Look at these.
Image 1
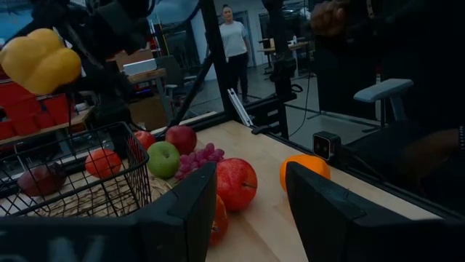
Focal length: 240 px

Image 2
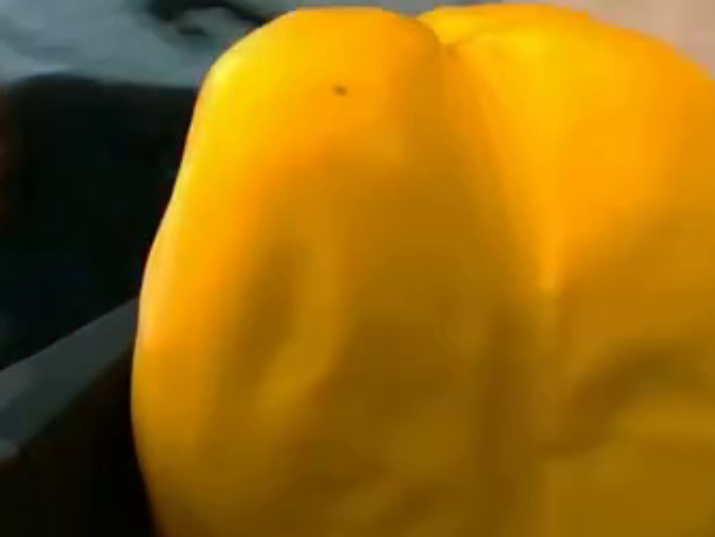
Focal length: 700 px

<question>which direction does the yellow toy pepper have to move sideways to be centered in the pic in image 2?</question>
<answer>Left</answer>
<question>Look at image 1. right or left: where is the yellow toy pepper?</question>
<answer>Left</answer>
